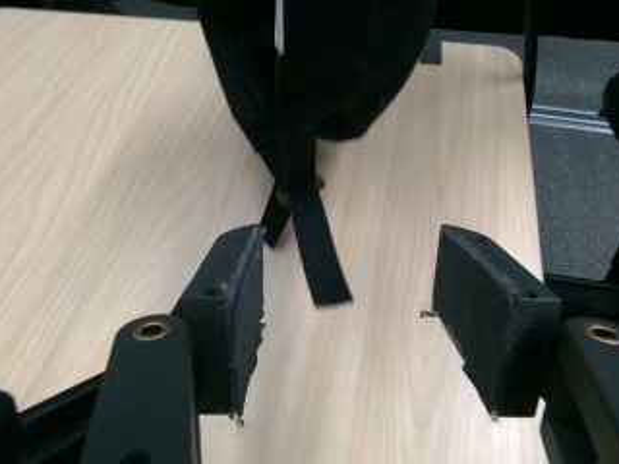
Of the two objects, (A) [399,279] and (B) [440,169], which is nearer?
(A) [399,279]

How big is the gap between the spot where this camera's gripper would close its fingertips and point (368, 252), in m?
0.172

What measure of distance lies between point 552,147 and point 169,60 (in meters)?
1.190

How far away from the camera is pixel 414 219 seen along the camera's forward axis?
0.970ft

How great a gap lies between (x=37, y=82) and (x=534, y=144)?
4.151ft

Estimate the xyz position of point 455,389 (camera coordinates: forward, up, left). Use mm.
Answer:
(231, -87, -81)

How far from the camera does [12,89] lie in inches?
15.79

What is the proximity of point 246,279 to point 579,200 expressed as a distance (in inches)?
50.51

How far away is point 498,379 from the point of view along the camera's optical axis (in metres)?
0.075

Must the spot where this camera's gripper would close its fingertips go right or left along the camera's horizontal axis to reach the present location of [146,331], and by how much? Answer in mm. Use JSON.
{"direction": "left", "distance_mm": 38}

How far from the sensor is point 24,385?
0.243 metres

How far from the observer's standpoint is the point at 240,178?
0.324 meters

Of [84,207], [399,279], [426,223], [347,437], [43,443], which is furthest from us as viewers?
[84,207]

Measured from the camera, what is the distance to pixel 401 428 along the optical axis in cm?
22.1

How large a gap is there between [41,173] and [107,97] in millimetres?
97

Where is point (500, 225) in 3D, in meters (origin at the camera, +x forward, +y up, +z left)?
(0.290, 0.005, -0.133)

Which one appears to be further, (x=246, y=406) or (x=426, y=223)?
(x=426, y=223)

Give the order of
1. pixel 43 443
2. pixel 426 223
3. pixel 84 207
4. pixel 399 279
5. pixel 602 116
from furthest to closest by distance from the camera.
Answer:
pixel 602 116 → pixel 84 207 → pixel 426 223 → pixel 399 279 → pixel 43 443

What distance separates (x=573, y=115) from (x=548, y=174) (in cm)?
29.5

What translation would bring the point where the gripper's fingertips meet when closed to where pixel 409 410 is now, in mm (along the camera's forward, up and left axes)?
(112, -89, -43)

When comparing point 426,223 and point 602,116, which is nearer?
point 426,223

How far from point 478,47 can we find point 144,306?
379mm

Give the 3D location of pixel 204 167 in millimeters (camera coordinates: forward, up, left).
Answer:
(333, 51, 83)

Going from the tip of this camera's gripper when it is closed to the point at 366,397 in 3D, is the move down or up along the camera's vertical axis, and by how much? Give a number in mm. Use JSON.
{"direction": "down", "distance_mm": 84}

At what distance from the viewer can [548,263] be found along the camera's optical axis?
1.024 m

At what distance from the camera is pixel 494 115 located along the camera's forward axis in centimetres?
35.2

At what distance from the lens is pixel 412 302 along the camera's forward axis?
0.856 ft
